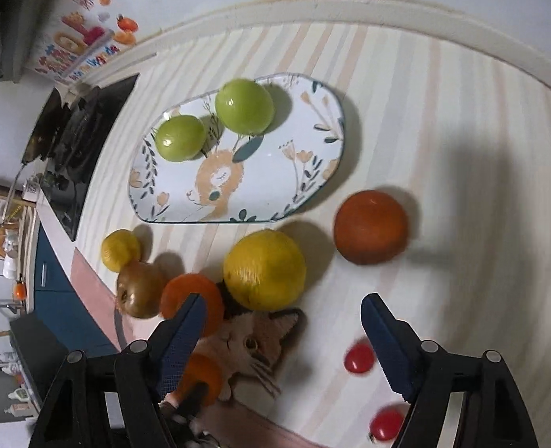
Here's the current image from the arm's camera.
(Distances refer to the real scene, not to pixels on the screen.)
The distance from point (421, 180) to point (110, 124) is 56.9 cm.
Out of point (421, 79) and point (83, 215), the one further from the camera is point (83, 215).
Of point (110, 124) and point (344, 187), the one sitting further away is point (110, 124).
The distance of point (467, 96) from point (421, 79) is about 5.3 cm.
